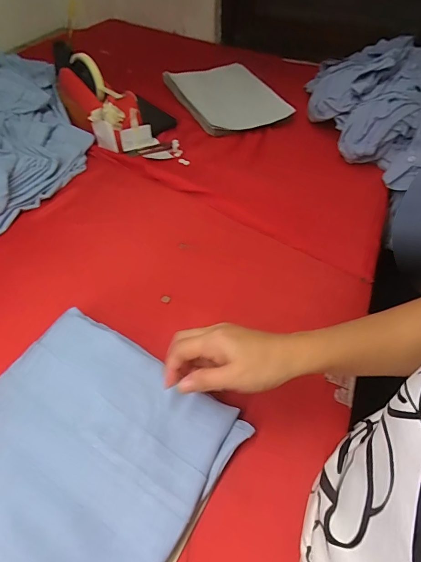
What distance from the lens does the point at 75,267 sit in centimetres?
53.4

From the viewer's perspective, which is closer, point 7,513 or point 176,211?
point 7,513

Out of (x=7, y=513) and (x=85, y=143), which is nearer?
(x=7, y=513)

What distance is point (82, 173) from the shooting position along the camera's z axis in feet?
2.068

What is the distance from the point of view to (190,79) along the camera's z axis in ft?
2.924

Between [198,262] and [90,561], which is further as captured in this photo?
[198,262]

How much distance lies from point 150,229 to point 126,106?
260 mm

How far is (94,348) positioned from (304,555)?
268 millimetres

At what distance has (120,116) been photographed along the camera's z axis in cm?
64.5

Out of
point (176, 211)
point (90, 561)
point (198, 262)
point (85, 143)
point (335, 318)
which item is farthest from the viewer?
point (85, 143)

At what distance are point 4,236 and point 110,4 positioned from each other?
39.57 inches

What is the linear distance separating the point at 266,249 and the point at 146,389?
0.286 meters

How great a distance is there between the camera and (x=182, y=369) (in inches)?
12.83

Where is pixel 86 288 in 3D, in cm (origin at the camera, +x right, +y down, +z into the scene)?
(-18.7, 1.1, 52.4)

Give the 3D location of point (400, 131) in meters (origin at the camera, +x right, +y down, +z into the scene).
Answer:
(0.339, -0.266, 0.620)

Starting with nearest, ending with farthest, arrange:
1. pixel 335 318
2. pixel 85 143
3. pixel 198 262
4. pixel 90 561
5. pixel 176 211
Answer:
1. pixel 90 561
2. pixel 335 318
3. pixel 198 262
4. pixel 176 211
5. pixel 85 143

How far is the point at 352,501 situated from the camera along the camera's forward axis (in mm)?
235

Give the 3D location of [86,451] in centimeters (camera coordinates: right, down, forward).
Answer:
(-11.6, 16.0, 32.7)

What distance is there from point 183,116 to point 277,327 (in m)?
0.558

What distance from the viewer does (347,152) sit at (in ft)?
2.178

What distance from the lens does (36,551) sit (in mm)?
283

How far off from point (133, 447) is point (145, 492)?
40 millimetres

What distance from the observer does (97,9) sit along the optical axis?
3.687ft
